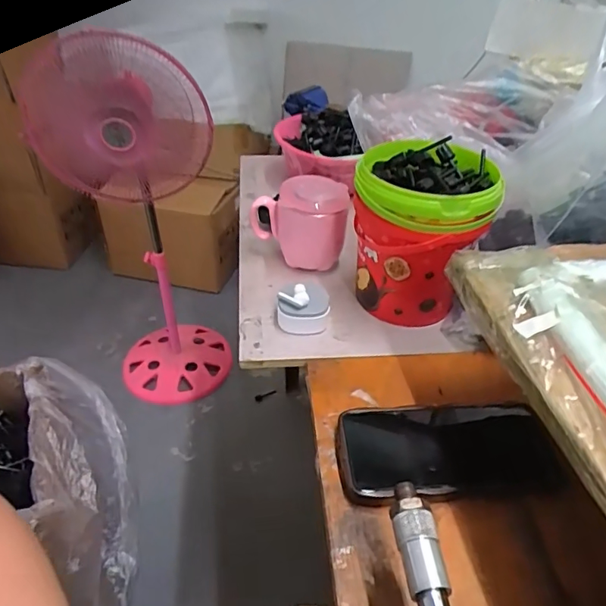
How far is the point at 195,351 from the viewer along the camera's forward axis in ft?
4.812

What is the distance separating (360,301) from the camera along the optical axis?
0.543 m

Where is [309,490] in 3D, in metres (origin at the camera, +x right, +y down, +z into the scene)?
(0.015, 0.428, 1.131)

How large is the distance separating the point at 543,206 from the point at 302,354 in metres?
0.311

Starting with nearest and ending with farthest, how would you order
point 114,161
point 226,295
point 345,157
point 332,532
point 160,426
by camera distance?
point 332,532 < point 345,157 < point 114,161 < point 160,426 < point 226,295

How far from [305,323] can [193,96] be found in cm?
63.4

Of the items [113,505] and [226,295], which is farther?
[226,295]

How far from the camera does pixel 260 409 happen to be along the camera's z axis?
4.364ft

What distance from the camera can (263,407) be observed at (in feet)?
4.381

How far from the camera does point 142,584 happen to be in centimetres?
103.3

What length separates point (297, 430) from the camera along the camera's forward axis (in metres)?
1.255

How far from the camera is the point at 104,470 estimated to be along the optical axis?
85.5 centimetres

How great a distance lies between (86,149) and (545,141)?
88.1 centimetres

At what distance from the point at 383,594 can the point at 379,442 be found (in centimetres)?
10.7

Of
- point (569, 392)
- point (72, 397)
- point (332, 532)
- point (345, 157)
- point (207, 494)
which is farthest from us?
point (207, 494)

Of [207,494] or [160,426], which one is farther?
[160,426]

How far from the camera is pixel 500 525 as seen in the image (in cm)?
35.3

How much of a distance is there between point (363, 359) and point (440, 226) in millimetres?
145

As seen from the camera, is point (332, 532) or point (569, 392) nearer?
point (569, 392)

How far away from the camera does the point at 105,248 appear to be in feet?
5.683

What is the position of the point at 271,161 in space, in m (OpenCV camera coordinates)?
(-0.053, -0.237, 0.832)

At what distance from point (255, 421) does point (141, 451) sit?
290 mm

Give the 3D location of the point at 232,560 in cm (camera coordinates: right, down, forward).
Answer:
(-15.2, 55.3, 106.2)
